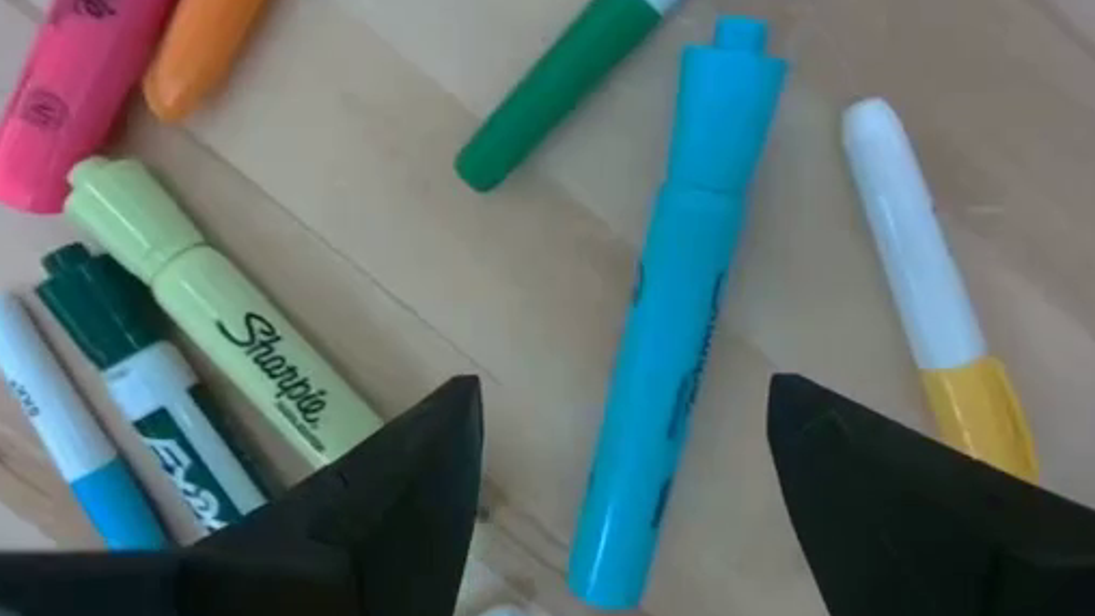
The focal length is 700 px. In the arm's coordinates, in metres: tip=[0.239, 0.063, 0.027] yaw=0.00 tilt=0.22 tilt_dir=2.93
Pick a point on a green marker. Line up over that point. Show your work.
Green marker: pixel (600, 61)
Going straight down, the gripper lands at: (642, 335)
Offset right in the picture ≈ -0.011 m
Offset up in the picture ≈ 0.049 m
Picture right, in the arm's axes = (cos(yaw), sin(yaw)) = (cos(0.00), sin(0.00)) = (1.000, 0.000)
Picture up, in the arm's axes = (-sin(yaw), cos(yaw)) = (0.000, 1.000)
Move = offset right × picture right + offset up × picture up = -0.011 × (1.000, 0.000) + 0.049 × (0.000, 1.000) = (-0.011, 0.049) m
Goal = tip + move = (0.239, 0.063) + (-0.011, 0.049) = (0.228, 0.112) m
Length of the move = √((-0.011)² + 0.049²) = 0.050 m
Lined up to begin with (within 0.02 m)? 0.050 ≥ 0.02, so no
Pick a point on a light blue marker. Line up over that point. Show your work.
Light blue marker: pixel (675, 317)
Going straight down, the gripper lands at: (642, 335)
Offset right in the picture ≈ 0.006 m
Offset up in the picture ≈ 0.004 m
Picture right, in the arm's axes = (cos(yaw), sin(yaw)) = (cos(0.00), sin(0.00)) = (1.000, 0.000)
Picture up, in the arm's axes = (-sin(yaw), cos(yaw)) = (0.000, 1.000)
Move = offset right × picture right + offset up × picture up = 0.006 × (1.000, 0.000) + 0.004 × (0.000, 1.000) = (0.006, 0.004) m
Goal = tip + move = (0.239, 0.063) + (0.006, 0.004) = (0.245, 0.067) m
Length of the move = √(0.006² + 0.004²) = 0.007 m
Lined up to begin with (within 0.02 m)? 0.007 < 0.02, so yes
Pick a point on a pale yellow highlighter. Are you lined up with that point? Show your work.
Pale yellow highlighter: pixel (220, 306)
Going straight down, the gripper lands at: (642, 335)
Offset right in the picture ≈ -0.090 m
Offset up in the picture ≈ -0.001 m
Picture right, in the arm's axes = (cos(yaw), sin(yaw)) = (cos(0.00), sin(0.00)) = (1.000, 0.000)
Picture up, in the arm's axes = (-sin(yaw), cos(yaw)) = (0.000, 1.000)
Move = offset right × picture right + offset up × picture up = -0.090 × (1.000, 0.000) + (-0.001) × (0.000, 1.000) = (-0.090, -0.001) m
Goal = tip + move = (0.239, 0.063) + (-0.090, -0.001) = (0.149, 0.062) m
Length of the move = √((-0.090)² + (-0.001)²) = 0.090 m
Lined up (within 0.02 m)? 0.090 ≥ 0.02, so no
